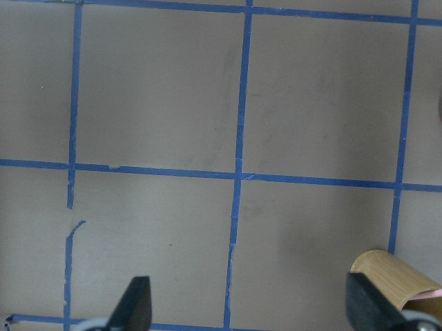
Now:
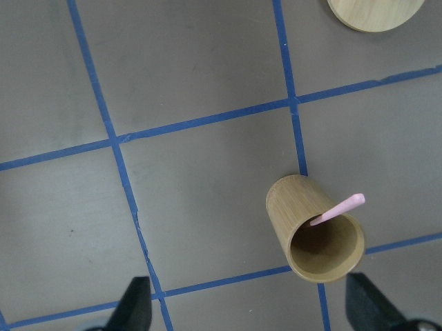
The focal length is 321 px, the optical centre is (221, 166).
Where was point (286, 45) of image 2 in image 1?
[405, 139]
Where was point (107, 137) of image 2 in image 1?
[233, 171]
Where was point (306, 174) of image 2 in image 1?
[392, 253]
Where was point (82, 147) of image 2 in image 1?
[209, 173]
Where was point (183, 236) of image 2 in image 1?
[267, 279]
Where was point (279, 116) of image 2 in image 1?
[383, 195]
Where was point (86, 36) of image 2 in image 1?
[248, 88]
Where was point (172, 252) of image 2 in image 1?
[252, 291]
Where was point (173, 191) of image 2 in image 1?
[272, 234]
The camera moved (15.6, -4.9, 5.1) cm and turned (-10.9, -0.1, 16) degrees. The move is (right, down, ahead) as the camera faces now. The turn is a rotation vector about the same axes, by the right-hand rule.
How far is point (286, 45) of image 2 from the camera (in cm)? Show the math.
Same point in image 1: (405, 139)
Lens distortion: small
Without the rotation = (405, 139) rotated by (10.9, 0.1, -16) degrees = (391, 23)
Parallax in x = 391 - 286 = 105 px
Pixels from centre = 391 - 221 = 170 px
Depth = (focal length · move right - pixels from centre · move ahead) / parallax = (321 · 15.6 - 170 · 5.1) / 105 = (5007.6 - 867) / 105 = 4140.6 / 105 = 39.4 cm
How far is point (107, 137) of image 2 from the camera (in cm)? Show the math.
Same point in image 1: (233, 171)
Lens distortion: small
Without the rotation = (233, 171) rotated by (10.9, 0.1, -16) degrees = (226, 106)
Parallax in x = 226 - 107 = 119 px
Pixels from centre = 226 - 221 = 5 px
Depth = (focal length · move right - pixels from centre · move ahead) / parallax = (321 · 15.6 - 5 · 5.1) / 119 = (5007.6 - 25.5) / 119 = 4982.1 / 119 = 41.9 cm
